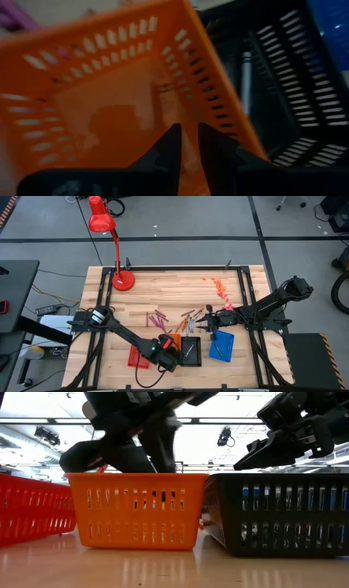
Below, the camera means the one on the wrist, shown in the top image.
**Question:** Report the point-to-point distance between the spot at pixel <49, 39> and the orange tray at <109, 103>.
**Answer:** 66 mm.

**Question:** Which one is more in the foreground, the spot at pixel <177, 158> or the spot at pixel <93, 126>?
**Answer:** The spot at pixel <177, 158>.

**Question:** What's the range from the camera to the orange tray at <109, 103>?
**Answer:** 140 mm.

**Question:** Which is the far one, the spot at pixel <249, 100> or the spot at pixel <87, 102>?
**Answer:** The spot at pixel <249, 100>.

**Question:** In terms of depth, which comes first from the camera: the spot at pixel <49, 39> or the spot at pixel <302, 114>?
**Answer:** The spot at pixel <49, 39>.

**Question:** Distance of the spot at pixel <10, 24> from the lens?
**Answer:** 122 mm.

